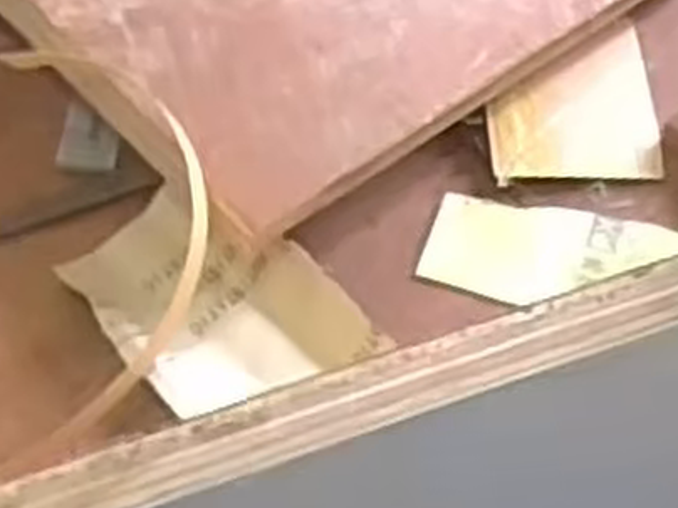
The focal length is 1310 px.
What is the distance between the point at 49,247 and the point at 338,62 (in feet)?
0.692

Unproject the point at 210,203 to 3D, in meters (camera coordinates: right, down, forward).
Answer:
(-0.072, -0.029, 0.748)

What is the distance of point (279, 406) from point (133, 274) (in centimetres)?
46.3

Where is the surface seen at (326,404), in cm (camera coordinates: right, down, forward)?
(-0.3, 4.0, 34.7)

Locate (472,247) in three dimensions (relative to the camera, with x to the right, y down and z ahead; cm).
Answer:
(8.2, -0.4, 79.7)

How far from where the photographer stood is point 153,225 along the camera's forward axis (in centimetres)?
81.9

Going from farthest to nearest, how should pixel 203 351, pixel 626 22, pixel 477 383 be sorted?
pixel 626 22 → pixel 203 351 → pixel 477 383

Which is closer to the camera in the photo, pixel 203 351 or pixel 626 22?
pixel 203 351

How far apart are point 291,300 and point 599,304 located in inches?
16.81

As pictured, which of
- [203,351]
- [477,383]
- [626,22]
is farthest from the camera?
[626,22]

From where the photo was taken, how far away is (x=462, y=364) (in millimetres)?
348

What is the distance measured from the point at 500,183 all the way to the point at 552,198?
3.5 centimetres

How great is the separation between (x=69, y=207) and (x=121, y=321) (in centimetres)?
11.1

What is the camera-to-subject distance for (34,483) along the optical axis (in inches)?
13.32

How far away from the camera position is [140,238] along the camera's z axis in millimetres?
816

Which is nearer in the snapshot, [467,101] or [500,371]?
[500,371]

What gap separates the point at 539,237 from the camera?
79.9cm

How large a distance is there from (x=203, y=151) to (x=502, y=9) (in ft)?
0.722

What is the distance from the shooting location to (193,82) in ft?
2.597

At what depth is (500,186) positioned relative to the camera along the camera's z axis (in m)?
0.811

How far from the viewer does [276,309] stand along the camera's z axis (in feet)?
2.557

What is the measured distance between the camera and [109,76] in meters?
0.797
